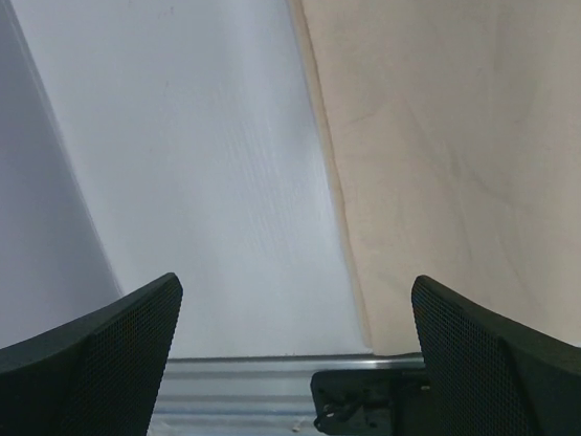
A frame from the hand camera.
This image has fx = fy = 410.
> How much distance lies between pixel (42, 234) and pixel (445, 95), point to point?
Options: 19 cm | 35 cm
35 cm
> For this image, is pixel (151, 321) less than 30 cm away from the camera?
Options: No | Yes
Yes
> If I'm looking through this camera, how far away is pixel (309, 199)?
Options: 30 cm | 47 cm
30 cm
> farther from camera: pixel (445, 95) than pixel (162, 114)?
Options: Yes | No
No
> Tell me how far into the scene pixel (42, 234) sits, measured from the camera.
Options: 128 cm | 36 cm | 68 cm | 240 cm
36 cm
> pixel (191, 289) further than 30 cm from cam
Options: Yes | No
Yes
> So how far away from us is pixel (275, 53) in this picture?
Options: 27 cm | 13 cm | 19 cm
27 cm
> Taking depth into account, what's the distance between pixel (309, 199) and pixel (162, 114)?
Options: 12 cm | 8 cm
12 cm
